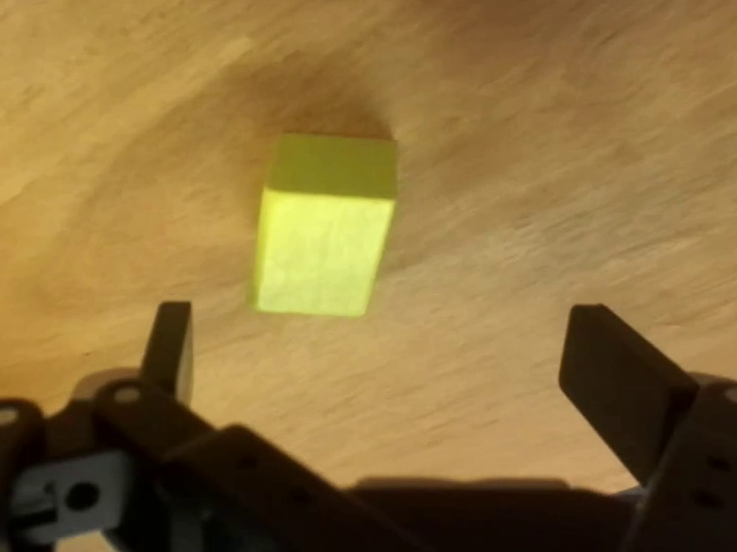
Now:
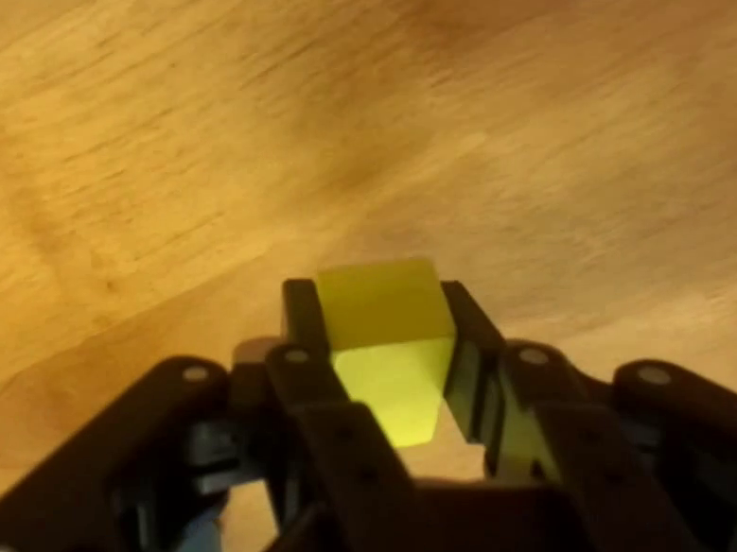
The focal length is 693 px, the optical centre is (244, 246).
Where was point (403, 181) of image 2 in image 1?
[166, 100]
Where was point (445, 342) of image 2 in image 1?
moved
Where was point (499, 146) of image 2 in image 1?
[267, 54]
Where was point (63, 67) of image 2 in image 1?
out of view
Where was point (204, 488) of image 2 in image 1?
on the gripper
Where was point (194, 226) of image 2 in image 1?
out of view
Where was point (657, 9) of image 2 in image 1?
out of view
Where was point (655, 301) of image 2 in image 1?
[461, 232]
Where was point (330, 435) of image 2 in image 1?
on the gripper
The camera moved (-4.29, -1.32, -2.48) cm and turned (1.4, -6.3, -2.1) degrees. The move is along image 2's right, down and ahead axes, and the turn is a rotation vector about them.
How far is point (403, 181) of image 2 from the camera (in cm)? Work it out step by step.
In image 1: (166, 100)
Lens distortion: small
With the camera's turn undone = (166, 100) rotated by (-1.4, 6.3, 2.1) degrees = (248, 117)
Disparity in x = 248 − 403 = -155 px
Pixels from centre = 248 − 244 = 4 px
Depth = (focal length × move right − pixels from centre × move ahead) / disparity = (693 × (-4.29) − 4 × (-2.48)) / (-155) = (-2972.97 − (-9.92)) / (-155) = -2963.05 / (-155) = 19.1 cm
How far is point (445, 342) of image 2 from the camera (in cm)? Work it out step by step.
In image 1: it moved, so can't triangulate
Estimated depth ≈ 14.5 cm
